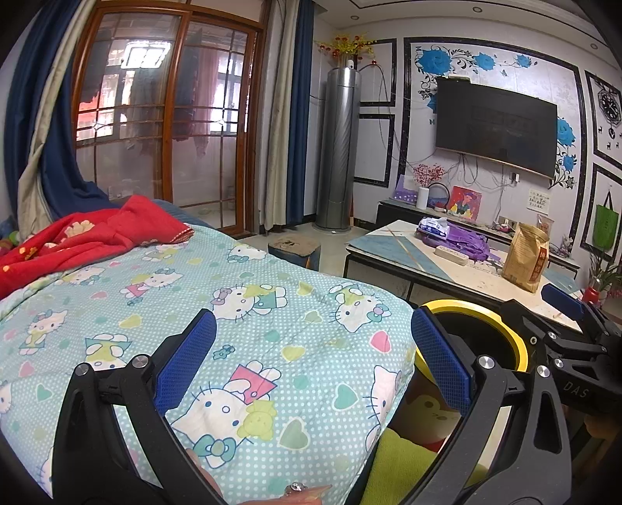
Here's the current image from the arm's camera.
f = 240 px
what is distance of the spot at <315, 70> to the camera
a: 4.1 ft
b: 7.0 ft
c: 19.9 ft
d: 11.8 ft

b

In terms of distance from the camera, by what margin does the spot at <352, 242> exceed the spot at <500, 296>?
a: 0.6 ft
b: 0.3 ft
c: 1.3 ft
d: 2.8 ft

c

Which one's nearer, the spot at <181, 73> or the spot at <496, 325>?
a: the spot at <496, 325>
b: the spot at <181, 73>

a

